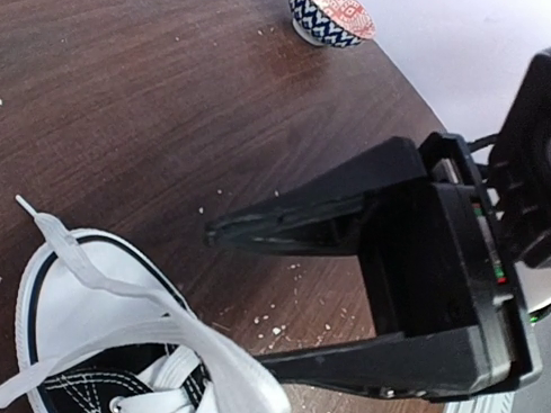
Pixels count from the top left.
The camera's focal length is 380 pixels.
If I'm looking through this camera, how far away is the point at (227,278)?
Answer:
It's 9 in away.
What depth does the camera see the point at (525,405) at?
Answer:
About 15 in from the camera.
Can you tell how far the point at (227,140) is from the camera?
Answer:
The point at (227,140) sits about 11 in away.
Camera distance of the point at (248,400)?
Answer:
3 in or so.
